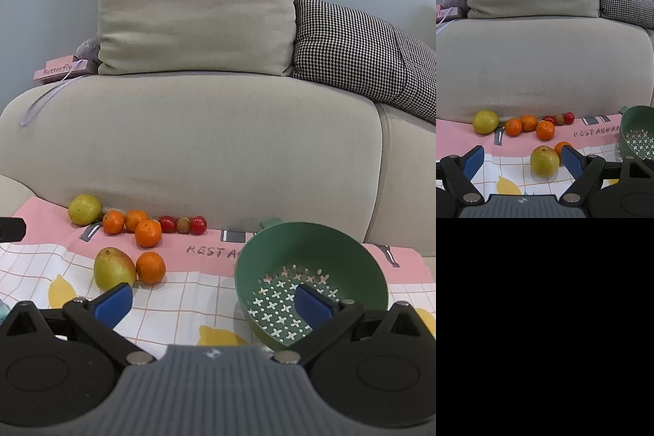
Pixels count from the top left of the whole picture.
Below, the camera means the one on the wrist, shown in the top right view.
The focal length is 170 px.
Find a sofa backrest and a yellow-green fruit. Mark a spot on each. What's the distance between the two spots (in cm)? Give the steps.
Sofa backrest: at (517, 65), depth ≈ 41.5 cm
Yellow-green fruit: at (485, 122), depth ≈ 40.1 cm
Difference in the image plane ≈ 16.0 cm
Depth difference = 41.5 - 40.1 = 1.4 cm
Distance = √(difference in the image plane² + depth difference²) = √(16.0² + 1.4²) = 16.1 cm
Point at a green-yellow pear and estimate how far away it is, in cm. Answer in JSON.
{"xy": [544, 162], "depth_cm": 29.4}
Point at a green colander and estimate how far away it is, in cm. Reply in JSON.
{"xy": [651, 138], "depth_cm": 36.5}
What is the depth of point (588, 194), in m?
0.062
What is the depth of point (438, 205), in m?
0.051
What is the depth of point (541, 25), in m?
0.400
